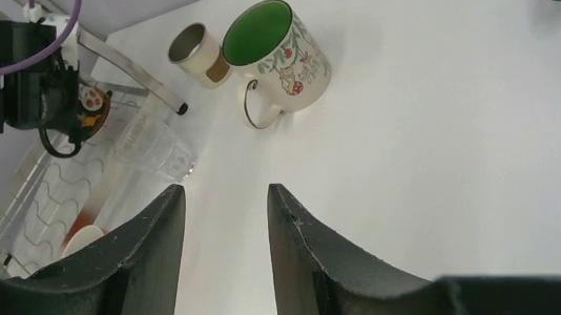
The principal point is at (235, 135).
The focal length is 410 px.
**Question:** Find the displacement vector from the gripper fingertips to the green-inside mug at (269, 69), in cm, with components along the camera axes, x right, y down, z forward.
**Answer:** (4.4, -9.7, 33.0)

